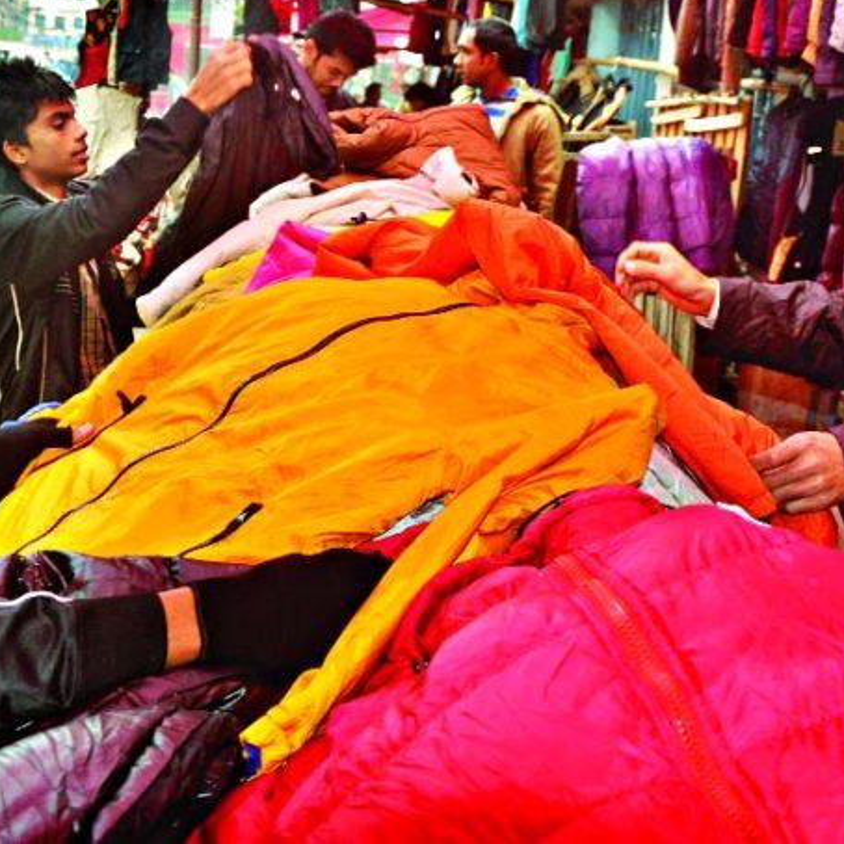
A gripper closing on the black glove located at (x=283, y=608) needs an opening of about 9 cm.
